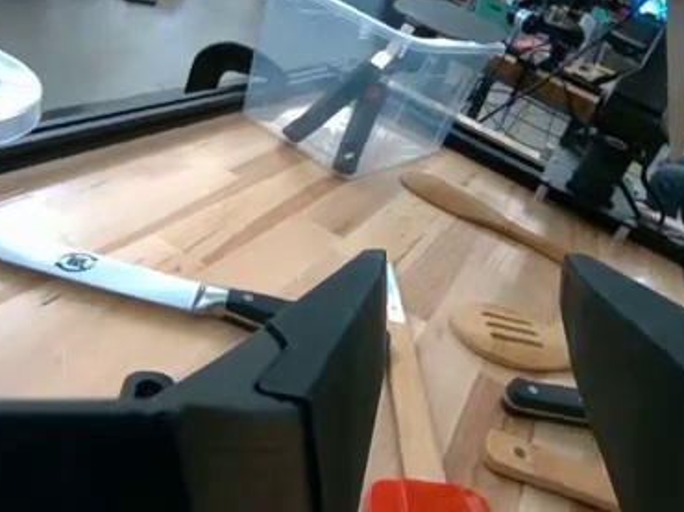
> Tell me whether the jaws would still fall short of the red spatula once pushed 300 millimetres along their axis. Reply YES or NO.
NO
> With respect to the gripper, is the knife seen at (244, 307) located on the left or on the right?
left
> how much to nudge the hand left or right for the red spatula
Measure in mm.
left by 19
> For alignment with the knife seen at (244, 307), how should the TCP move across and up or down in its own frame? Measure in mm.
left by 108, down by 122
